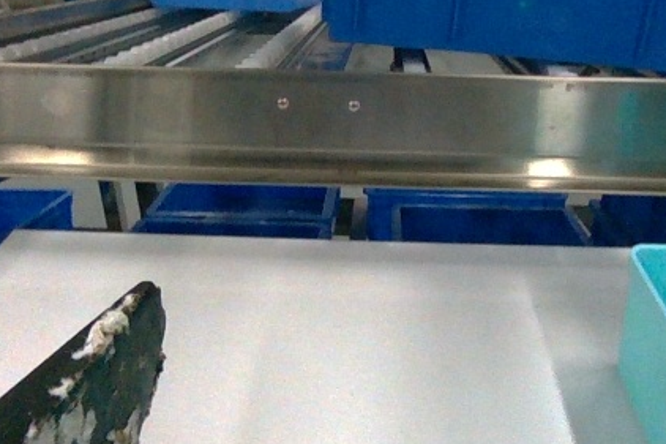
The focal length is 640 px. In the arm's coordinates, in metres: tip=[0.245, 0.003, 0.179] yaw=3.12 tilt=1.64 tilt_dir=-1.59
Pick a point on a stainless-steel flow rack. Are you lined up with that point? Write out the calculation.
Stainless-steel flow rack: at (332, 120)
Going straight down, the gripper lands: below the picture
Error right in the picture ≈ -0.040 m
Error up in the picture ≈ 0.379 m
Picture right, in the arm's axes = (cos(yaw), sin(yaw)) = (cos(3.12), sin(3.12)) = (-1.000, 0.022)
Picture up, in the arm's axes = (-sin(yaw), cos(yaw)) = (-0.022, -1.000)
Move = error right × picture right + error up × picture up = -0.040 × (-1.000, 0.022) + 0.379 × (-0.022, -1.000) = (0.032, -0.380) m
Goal = tip + move = (0.245, 0.003) + (0.032, -0.380) = (0.277, -0.377) m
Distance to move = √(0.032² + (-0.380)²) = 0.381 m
Lined up (within 0.02 m)? 0.381 ≥ 0.02, so no
